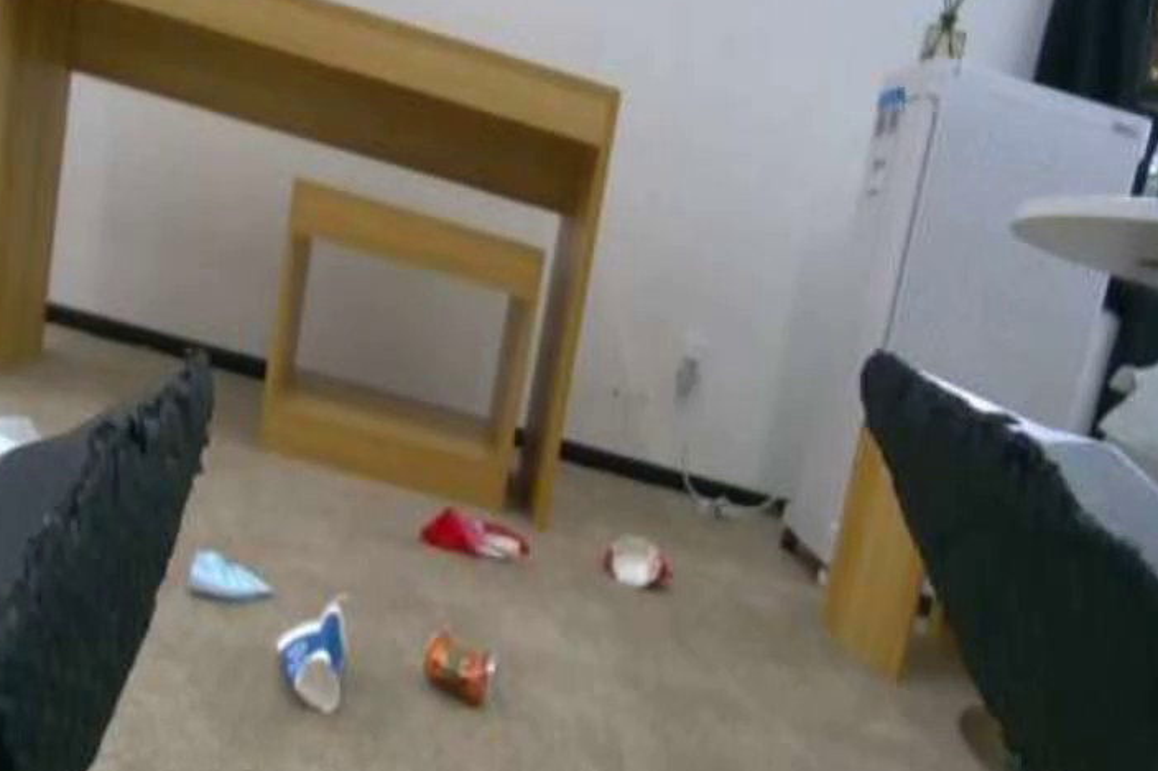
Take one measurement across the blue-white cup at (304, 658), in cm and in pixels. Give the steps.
Real size ≈ 8.5 cm
Edges: (280, 661), (345, 654)
Apparent size = √((345 - 280)² + (661 - 654)²) = 65 px
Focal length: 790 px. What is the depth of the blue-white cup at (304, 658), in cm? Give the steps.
Distance = focal length × real size / apparent size = 790 × 8.5 / 65 = 103.3 cm
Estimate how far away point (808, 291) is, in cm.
246.4
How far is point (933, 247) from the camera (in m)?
1.858
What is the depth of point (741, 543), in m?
2.140
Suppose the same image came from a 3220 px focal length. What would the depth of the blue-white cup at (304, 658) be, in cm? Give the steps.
Distance = focal length × real size / apparent size = 3220 × 8.5 / 65 = 421.1 cm
